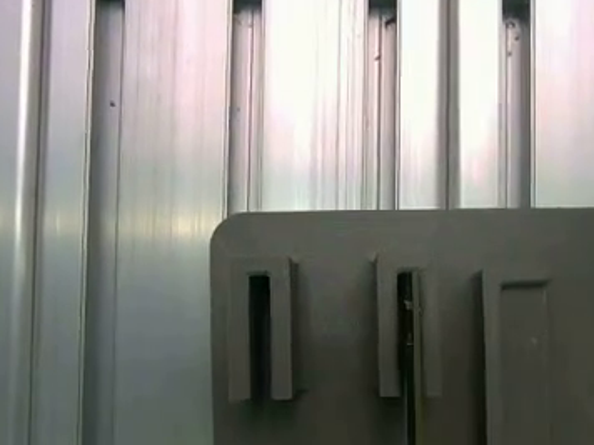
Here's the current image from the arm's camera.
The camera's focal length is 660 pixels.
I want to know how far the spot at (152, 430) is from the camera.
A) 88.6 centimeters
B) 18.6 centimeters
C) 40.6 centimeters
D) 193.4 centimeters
B
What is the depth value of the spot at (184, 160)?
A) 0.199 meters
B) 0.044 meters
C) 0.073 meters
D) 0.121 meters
A
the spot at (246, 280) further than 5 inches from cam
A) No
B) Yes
B
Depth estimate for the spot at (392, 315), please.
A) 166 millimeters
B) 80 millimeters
A
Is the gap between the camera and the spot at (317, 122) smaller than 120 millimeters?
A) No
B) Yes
A
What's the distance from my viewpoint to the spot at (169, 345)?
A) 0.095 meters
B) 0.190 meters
B
